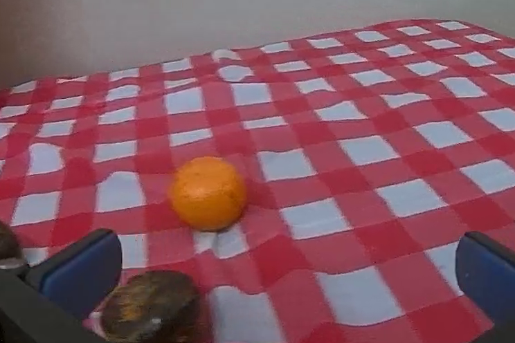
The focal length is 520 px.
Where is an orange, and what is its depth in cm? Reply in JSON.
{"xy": [209, 191], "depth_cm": 25.1}
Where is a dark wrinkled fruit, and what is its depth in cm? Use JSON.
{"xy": [151, 316], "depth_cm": 17.4}
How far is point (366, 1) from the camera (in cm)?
60.6
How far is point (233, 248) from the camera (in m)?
0.24
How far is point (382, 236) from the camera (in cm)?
24.8
